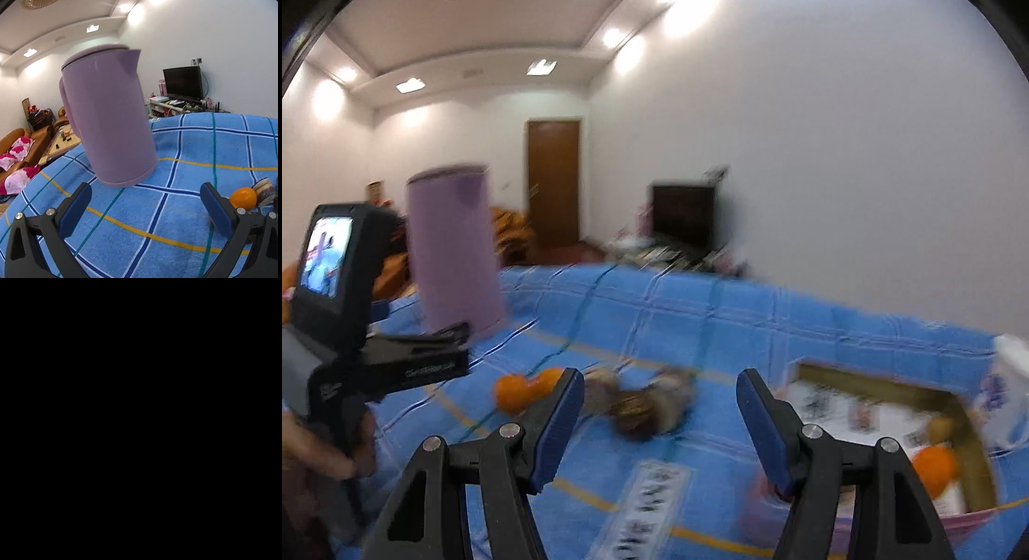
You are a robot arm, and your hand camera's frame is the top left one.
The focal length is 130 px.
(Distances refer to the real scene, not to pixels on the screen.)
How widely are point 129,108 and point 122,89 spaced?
0.095ft

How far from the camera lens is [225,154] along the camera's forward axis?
213mm

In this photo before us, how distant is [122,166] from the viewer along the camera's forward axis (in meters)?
0.21

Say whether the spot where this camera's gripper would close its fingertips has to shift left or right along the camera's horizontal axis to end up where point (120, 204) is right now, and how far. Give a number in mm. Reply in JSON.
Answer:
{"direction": "left", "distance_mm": 38}

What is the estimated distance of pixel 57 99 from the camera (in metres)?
3.38

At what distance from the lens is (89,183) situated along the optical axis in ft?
0.81

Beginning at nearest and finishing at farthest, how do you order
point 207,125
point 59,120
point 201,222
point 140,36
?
point 201,222, point 207,125, point 140,36, point 59,120

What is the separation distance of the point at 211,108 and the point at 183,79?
60.7 cm

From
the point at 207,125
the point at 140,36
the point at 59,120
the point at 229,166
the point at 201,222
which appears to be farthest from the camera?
the point at 59,120

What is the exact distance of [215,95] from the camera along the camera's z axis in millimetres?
1379

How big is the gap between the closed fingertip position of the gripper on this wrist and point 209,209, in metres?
0.07

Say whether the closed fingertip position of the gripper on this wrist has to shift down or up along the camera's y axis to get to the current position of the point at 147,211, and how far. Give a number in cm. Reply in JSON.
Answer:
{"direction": "down", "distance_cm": 6.1}

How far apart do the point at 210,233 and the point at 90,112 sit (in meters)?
0.23

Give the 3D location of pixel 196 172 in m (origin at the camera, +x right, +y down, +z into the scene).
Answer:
(0.102, 0.059, 0.208)

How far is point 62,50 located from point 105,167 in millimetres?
4564

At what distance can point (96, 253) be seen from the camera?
0.11 metres

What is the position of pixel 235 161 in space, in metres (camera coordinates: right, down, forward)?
(0.183, 0.042, 0.198)

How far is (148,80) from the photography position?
281.9cm

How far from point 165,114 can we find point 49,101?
11.647ft

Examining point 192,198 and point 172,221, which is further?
point 192,198

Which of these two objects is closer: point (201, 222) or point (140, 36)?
point (201, 222)

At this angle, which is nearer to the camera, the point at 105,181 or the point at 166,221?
the point at 166,221

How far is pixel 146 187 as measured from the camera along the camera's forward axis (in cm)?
20.9

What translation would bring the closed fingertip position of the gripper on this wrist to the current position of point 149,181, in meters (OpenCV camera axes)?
(0.012, 0.033, 0.094)

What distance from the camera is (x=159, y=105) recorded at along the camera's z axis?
6.948ft

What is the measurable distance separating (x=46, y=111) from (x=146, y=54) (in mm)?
3109

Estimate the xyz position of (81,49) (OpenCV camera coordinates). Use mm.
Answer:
(-1835, -2861, 3128)
